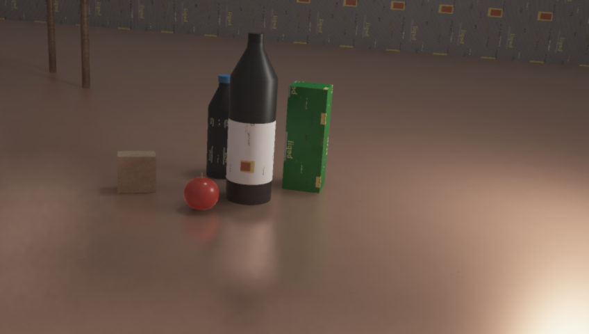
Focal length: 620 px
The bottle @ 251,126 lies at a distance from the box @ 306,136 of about 14.9 centimetres.
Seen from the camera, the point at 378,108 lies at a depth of 219.2 centimetres.
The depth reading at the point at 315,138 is 121.3 centimetres.
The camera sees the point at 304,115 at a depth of 120.5 centimetres.
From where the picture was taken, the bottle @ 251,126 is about 110.7 centimetres away.
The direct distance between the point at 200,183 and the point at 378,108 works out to 122.6 centimetres.
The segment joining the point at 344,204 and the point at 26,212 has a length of 57.0 centimetres.
